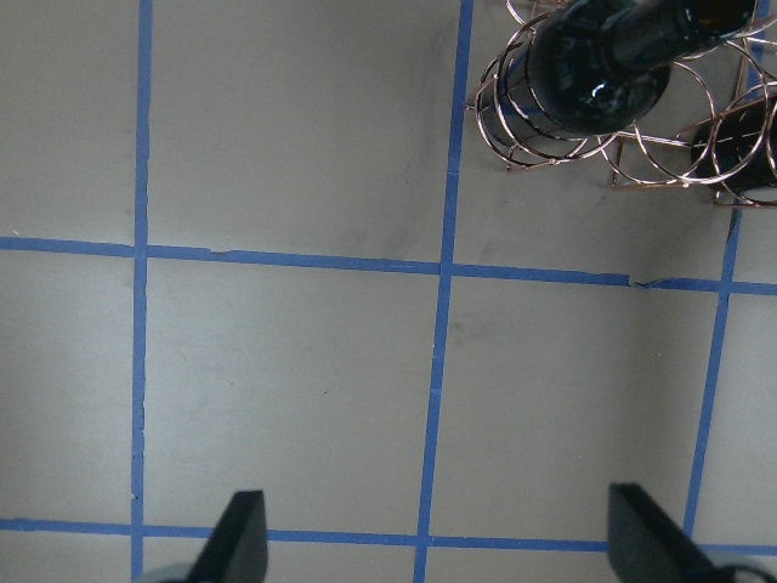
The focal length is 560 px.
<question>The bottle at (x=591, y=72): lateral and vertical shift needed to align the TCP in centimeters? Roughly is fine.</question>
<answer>8 to the right, then 15 up</answer>
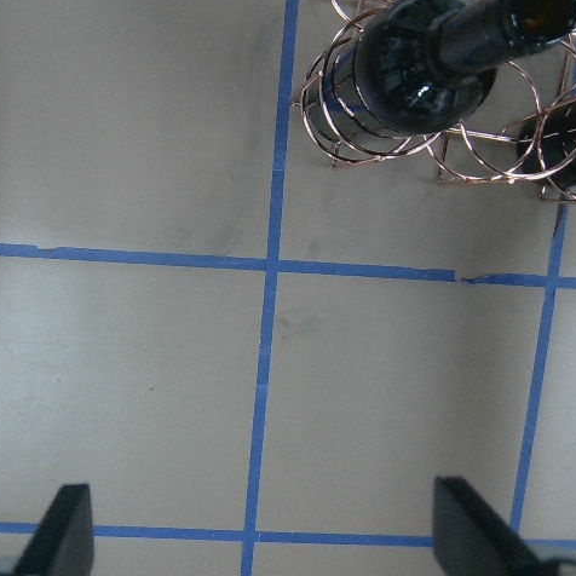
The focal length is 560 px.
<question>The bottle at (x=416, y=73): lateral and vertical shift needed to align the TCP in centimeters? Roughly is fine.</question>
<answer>8 to the right, then 15 up</answer>
